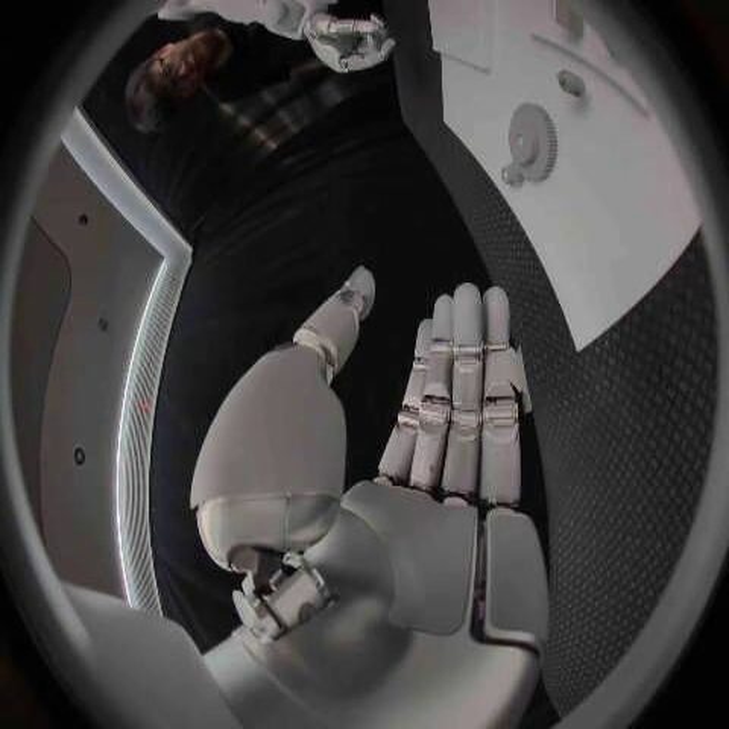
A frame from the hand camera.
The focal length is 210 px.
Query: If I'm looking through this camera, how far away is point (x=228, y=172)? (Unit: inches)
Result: I'd say 38.9 in.
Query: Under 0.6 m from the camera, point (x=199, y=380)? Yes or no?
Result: no
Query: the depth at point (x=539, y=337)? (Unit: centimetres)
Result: About 19.8 cm.
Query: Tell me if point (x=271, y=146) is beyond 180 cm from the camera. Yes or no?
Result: no
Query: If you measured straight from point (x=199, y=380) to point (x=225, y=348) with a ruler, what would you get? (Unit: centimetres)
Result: Estimated: 28.3 cm.
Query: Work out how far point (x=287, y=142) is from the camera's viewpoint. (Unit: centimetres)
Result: 105.2 cm.
